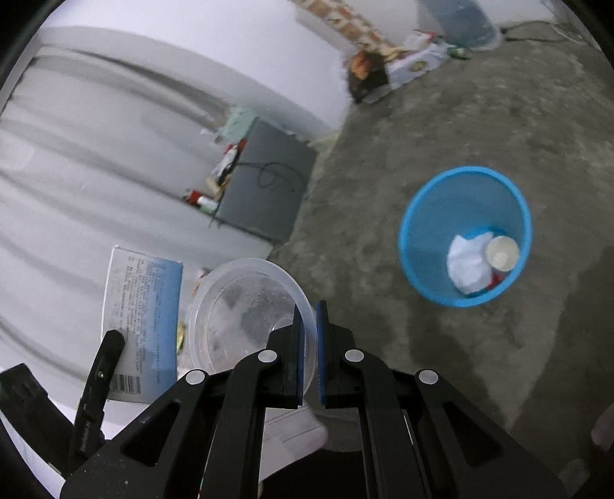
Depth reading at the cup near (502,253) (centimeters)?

Along the camera's viewing axis, the cup near (502,253) is 35 cm out.

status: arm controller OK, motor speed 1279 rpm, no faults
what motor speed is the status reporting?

The reported motor speed is 1279 rpm.

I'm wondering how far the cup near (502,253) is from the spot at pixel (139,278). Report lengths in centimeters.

Taking depth into account, the spot at pixel (139,278) and the cup near (502,253) are 54 cm apart.

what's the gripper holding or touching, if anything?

a clear, round plastic container

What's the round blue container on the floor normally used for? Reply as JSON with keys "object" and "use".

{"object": "round blue container", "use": "holding trash or other loose items"}

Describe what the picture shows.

A wide-angle view from a gripper holding a clear round container beside a table with a pale cloth, with an open blue bin holding some items on the grey concrete floor.

